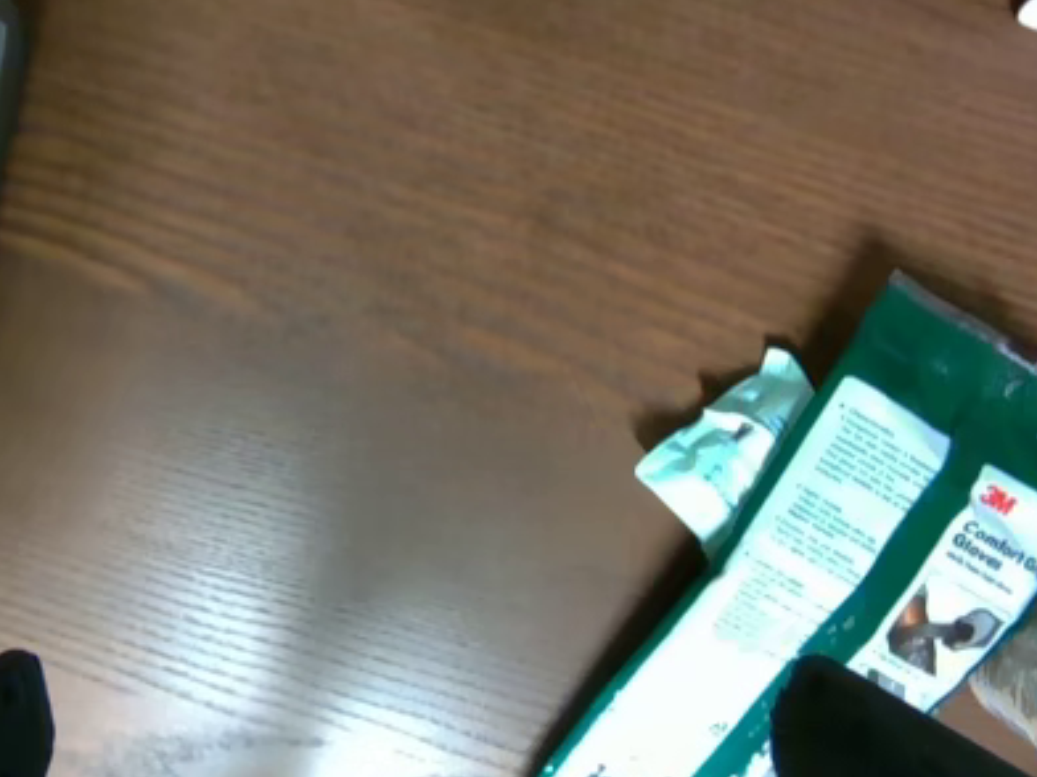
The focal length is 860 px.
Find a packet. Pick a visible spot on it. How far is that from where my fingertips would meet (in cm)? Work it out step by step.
Where the fingertips would meet: at (394, 702), depth ≈ 9.5 cm
Packet: at (702, 466), depth ≈ 36.0 cm
Forward = object depth - fingertip depth = 36.0 - 9.5 = 26.5 cm
Right of the fingertips ≈ 12.6 cm
Down from the fingertips ≈ -0.5 cm
Straight-line distance = sqrt(forward^2 + right^2 + down^2) = sqrt(26.5^2 + 12.6^2 + (-0.5)^2) = 29.3 cm
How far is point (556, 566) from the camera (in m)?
0.390
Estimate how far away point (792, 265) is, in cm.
37.1
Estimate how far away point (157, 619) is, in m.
0.391
